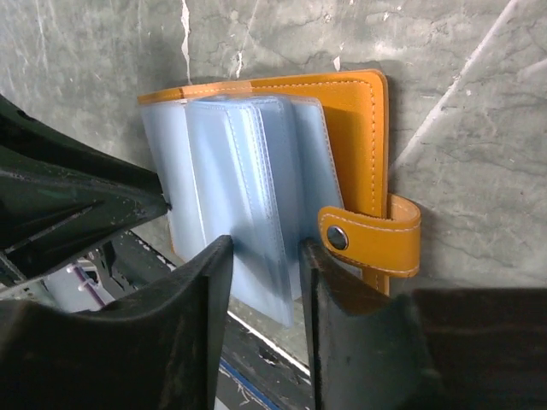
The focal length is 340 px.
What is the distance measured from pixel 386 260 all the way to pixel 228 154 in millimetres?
68

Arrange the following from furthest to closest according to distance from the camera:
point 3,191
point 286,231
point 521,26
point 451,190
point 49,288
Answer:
point 49,288, point 3,191, point 286,231, point 451,190, point 521,26

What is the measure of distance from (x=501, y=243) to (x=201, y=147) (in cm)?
11.3

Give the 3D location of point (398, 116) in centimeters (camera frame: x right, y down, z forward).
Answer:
(3.9, -2.8, 10.9)

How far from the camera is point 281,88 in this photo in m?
0.129

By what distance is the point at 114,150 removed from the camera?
10.07 inches

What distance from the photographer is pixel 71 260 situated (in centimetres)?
18.4

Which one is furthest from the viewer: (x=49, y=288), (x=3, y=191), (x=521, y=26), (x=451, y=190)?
(x=49, y=288)

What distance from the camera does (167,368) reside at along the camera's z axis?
0.066m

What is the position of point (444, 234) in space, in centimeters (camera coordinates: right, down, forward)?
(5.6, 1.1, 11.3)

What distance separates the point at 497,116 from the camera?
3.59 inches

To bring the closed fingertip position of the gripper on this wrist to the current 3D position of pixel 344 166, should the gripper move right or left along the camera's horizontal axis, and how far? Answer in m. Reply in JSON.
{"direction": "right", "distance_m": 0.026}

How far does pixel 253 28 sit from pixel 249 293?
11.2 cm

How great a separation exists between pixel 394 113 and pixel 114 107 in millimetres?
196

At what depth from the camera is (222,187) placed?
5.46 inches

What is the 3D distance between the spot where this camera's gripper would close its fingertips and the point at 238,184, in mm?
34

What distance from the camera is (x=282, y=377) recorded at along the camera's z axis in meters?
0.214

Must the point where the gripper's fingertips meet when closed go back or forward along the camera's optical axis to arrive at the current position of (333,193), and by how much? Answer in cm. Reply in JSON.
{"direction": "back", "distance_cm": 3.0}

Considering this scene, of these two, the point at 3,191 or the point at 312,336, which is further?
the point at 3,191

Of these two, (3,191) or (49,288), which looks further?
(49,288)

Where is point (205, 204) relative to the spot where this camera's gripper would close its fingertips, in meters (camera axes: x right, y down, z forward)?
(-0.032, -0.016, 0.008)

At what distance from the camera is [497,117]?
9.1cm

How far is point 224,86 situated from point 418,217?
97 millimetres

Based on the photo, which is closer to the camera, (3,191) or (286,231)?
(286,231)

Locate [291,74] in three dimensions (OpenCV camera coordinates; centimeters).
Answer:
(0.5, -4.9, 12.9)

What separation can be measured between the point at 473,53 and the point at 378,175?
0.043 metres

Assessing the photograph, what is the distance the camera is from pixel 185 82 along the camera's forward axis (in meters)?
0.172
